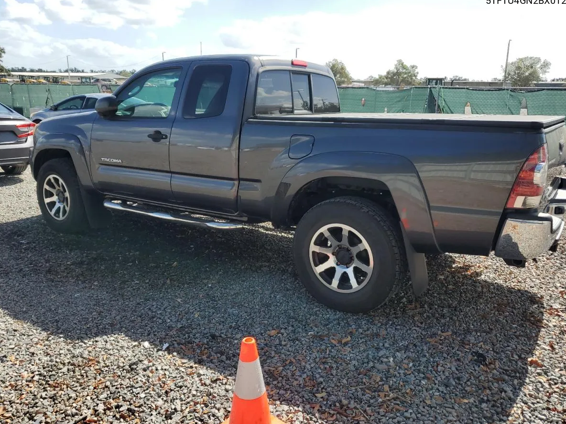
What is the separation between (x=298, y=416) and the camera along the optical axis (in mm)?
2532

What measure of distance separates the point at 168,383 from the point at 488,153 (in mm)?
2478

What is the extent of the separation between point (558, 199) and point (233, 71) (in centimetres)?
295

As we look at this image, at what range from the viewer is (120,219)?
6.31m

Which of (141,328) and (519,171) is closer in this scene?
(519,171)

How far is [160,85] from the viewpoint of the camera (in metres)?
4.73

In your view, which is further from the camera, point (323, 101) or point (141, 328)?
point (323, 101)

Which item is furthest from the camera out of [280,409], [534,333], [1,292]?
[1,292]

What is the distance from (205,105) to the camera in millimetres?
4357

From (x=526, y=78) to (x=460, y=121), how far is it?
209 ft

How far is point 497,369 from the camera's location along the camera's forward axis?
9.67 feet

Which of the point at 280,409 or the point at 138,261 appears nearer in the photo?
the point at 280,409

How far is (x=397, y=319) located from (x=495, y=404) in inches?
42.1

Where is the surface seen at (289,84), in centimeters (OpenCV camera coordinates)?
(7, -130, 467)

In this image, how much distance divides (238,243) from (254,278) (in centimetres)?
104

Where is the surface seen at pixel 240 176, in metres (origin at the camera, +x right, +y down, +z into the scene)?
(-0.38, -0.32, 4.10)

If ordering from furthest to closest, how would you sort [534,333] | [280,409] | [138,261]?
[138,261], [534,333], [280,409]

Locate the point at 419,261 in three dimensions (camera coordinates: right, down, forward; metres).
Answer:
(1.05, 0.38, 3.52)

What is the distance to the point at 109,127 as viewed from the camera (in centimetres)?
494

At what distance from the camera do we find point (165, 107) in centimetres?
465

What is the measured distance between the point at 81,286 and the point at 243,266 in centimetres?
151

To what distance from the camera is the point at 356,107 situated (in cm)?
1783

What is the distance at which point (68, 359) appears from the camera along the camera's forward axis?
303 centimetres
